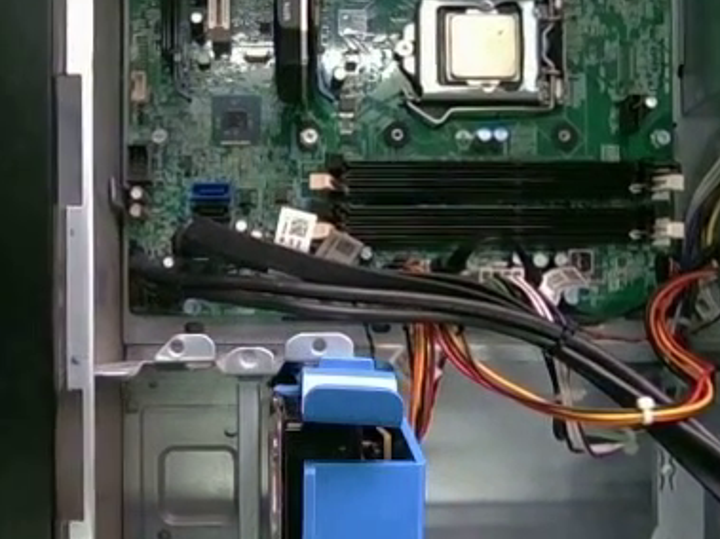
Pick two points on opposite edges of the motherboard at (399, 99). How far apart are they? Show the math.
True size ~ 24.2 cm
Endpoints: (128, 99), (671, 99)
Size in pixels = 671 - 128 = 543 px
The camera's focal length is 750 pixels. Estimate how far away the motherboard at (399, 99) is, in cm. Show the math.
Distance = focal length * true size / size in pixels = 750 * 24.2 / 543 = 33.4 cm
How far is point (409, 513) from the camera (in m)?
0.124
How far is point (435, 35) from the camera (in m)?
0.328
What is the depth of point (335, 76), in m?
0.330
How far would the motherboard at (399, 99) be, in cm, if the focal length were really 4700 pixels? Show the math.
Distance = focal length * true size / size in pixels = 4700 * 24.2 / 543 = 209.5 cm
